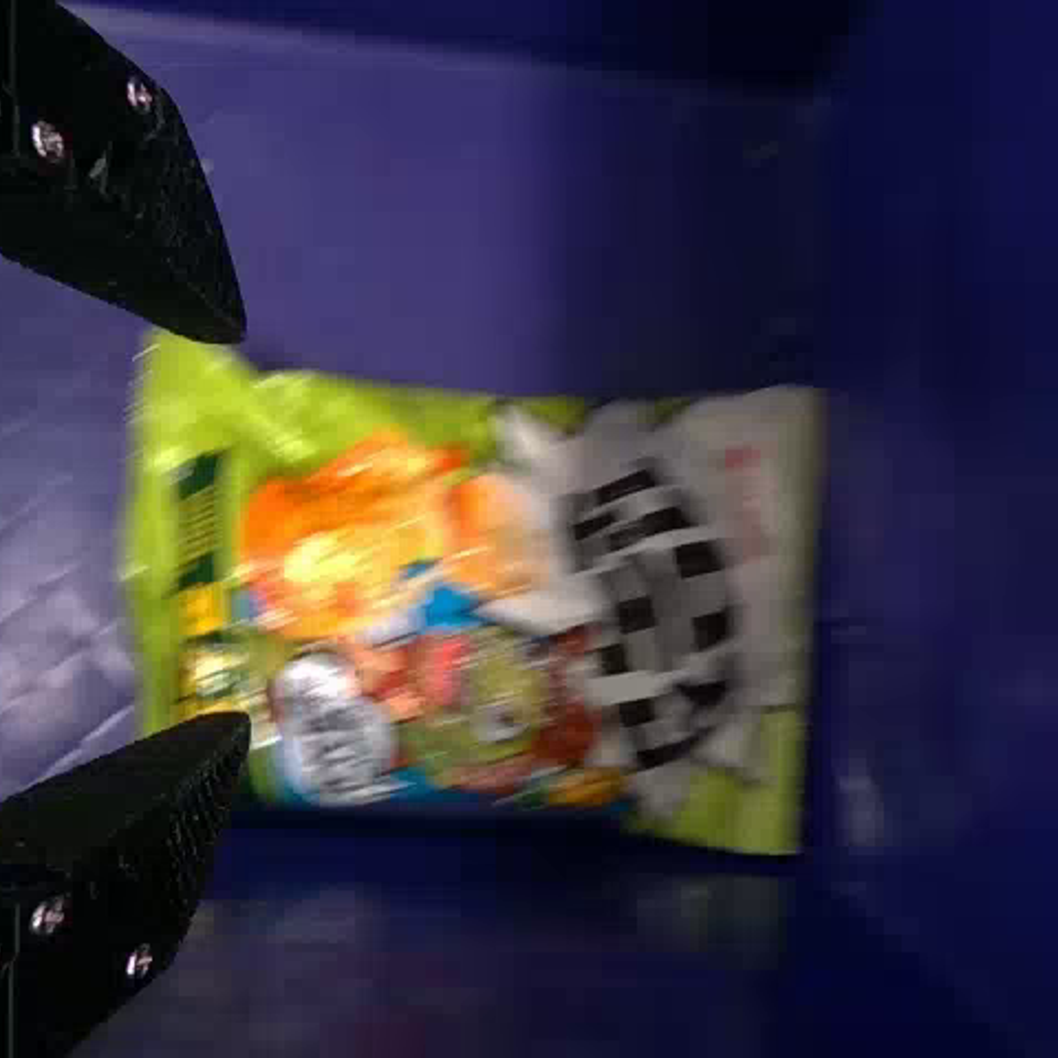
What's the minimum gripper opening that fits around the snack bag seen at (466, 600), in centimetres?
My estimate is 14.6cm.
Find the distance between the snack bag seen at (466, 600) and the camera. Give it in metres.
Looks like 0.287m.
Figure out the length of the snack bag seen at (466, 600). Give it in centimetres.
It's about 24.2cm long.
